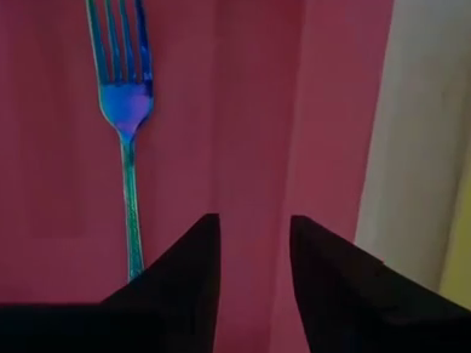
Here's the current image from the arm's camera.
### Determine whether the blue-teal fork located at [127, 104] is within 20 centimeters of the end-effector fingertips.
yes

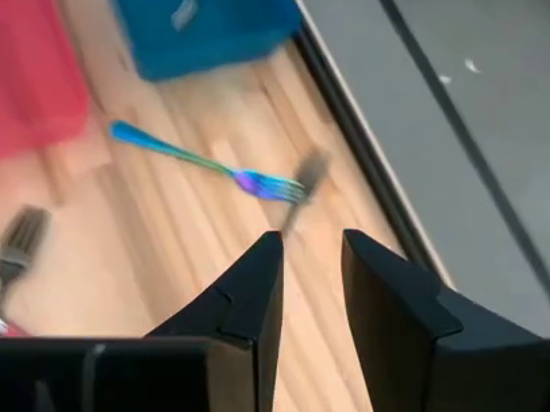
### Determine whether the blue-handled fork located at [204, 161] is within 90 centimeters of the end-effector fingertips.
yes

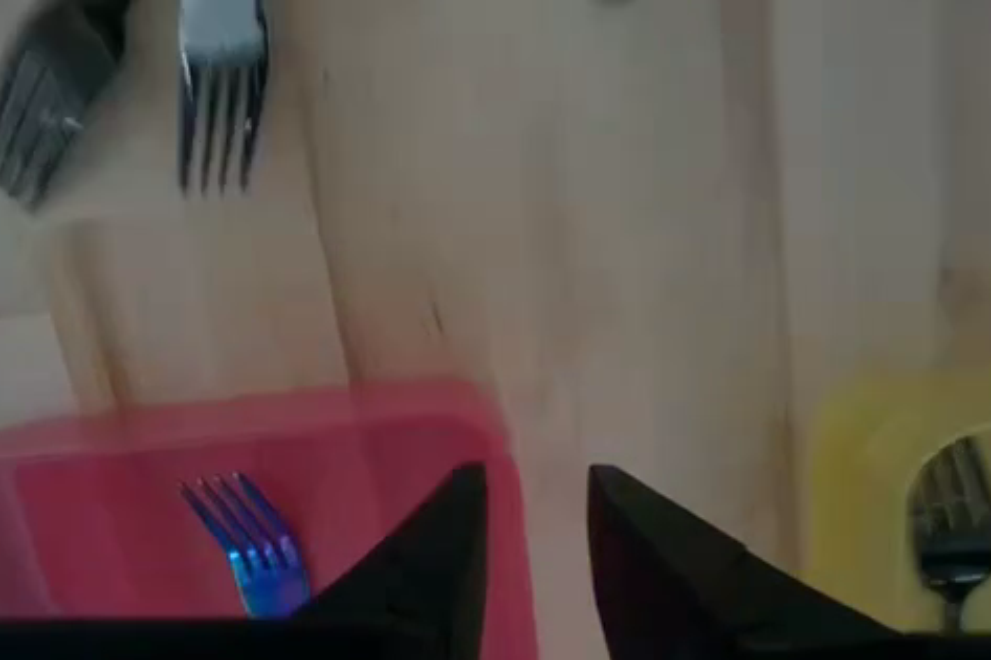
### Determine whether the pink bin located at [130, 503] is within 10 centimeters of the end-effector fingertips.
no

